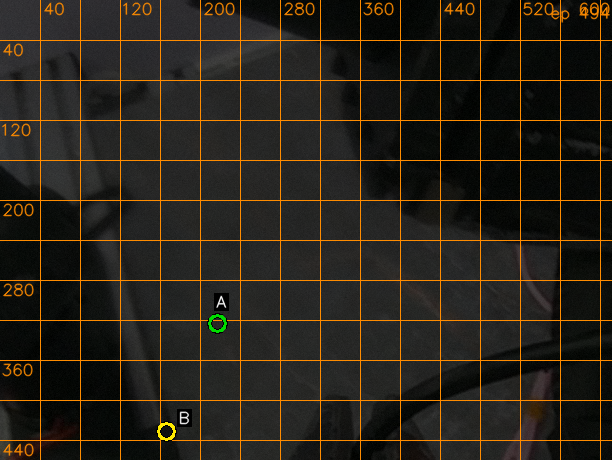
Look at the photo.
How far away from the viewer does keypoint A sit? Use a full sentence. Looking through the camera, keypoint A is about 485 mm away.
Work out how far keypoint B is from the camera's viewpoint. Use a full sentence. Keypoint B sits 445 mm from the camera.
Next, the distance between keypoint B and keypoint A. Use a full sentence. The real-world distance between keypoint B and keypoint A is approximately 72 mm.
